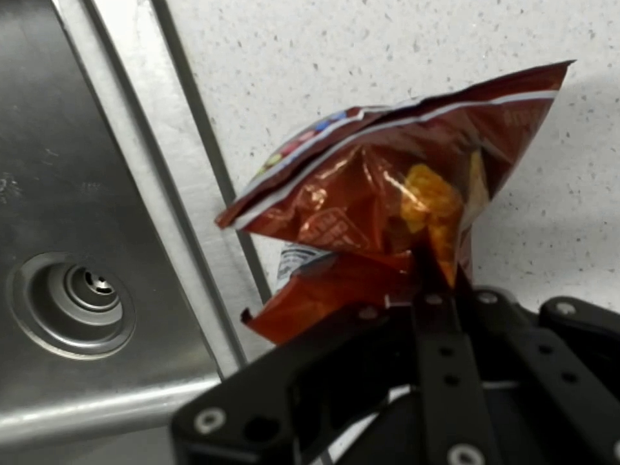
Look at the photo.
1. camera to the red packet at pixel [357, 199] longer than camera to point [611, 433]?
yes
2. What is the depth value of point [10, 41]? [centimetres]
35.7 centimetres
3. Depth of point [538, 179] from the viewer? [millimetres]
237 millimetres
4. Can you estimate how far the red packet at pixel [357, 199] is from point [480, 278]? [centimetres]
15.6 centimetres
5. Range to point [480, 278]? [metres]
0.263 metres
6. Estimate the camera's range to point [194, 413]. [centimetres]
8.9 centimetres
